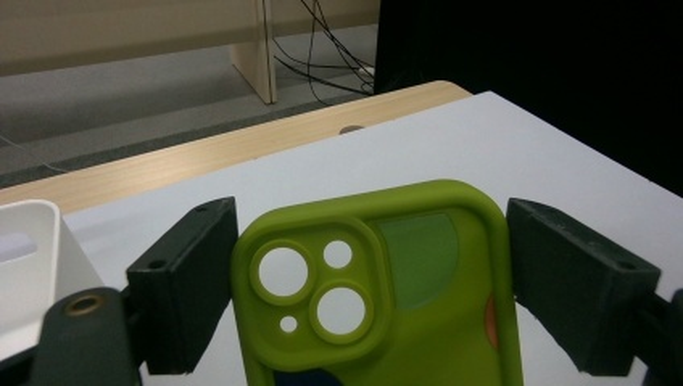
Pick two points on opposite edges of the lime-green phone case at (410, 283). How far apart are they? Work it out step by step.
Actual span ~ 7.0 cm
Edges: (232, 283), (511, 283)
Span in pixels = 511 - 232 = 279 px
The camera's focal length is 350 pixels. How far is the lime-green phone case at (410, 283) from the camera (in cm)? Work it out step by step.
Distance = focal length * actual span / span in pixels = 350 * 7.0 / 279 = 8.8 cm
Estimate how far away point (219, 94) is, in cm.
184.0
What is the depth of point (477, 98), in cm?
53.6
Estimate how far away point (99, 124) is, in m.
1.581
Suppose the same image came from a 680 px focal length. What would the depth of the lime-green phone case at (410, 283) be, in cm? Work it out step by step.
Distance = focal length * actual span / span in pixels = 680 * 7.0 / 279 = 17.1 cm
